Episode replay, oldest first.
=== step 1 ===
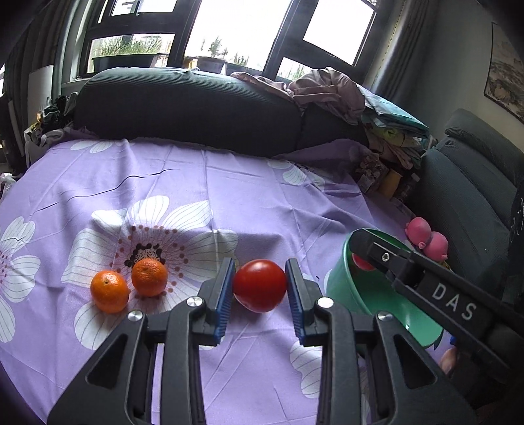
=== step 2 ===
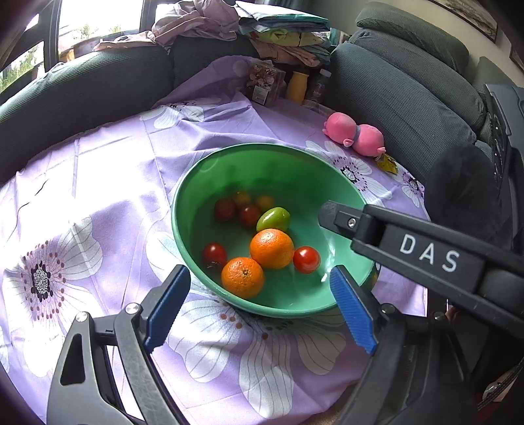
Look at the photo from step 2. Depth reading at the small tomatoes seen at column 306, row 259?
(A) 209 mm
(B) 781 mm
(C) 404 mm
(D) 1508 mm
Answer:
(A) 209 mm
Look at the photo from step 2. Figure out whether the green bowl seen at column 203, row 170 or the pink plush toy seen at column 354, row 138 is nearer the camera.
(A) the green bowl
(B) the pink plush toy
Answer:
(A) the green bowl
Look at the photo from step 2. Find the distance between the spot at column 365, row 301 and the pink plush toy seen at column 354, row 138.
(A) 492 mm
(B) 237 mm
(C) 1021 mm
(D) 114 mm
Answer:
(A) 492 mm
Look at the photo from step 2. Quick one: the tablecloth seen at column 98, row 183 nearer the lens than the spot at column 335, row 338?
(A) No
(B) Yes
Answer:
(A) No
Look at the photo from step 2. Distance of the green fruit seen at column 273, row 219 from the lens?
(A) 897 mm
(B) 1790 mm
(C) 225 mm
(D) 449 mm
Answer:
(C) 225 mm
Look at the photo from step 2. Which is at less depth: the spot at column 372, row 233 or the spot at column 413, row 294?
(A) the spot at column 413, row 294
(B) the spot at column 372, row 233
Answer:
(B) the spot at column 372, row 233
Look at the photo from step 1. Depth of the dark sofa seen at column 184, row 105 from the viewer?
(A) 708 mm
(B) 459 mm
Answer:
(B) 459 mm
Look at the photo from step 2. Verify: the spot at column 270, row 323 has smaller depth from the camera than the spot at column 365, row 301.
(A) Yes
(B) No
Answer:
(B) No
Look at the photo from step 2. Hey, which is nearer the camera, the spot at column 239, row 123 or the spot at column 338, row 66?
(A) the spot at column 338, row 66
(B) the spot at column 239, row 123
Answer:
(B) the spot at column 239, row 123
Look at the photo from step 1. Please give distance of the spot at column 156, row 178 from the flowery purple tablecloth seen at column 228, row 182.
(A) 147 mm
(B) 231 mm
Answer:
(A) 147 mm
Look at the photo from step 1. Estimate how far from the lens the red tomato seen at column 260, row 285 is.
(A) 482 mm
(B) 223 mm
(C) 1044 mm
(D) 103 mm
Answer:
(D) 103 mm
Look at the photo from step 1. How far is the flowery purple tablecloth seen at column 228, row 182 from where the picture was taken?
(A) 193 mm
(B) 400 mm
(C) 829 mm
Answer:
(B) 400 mm
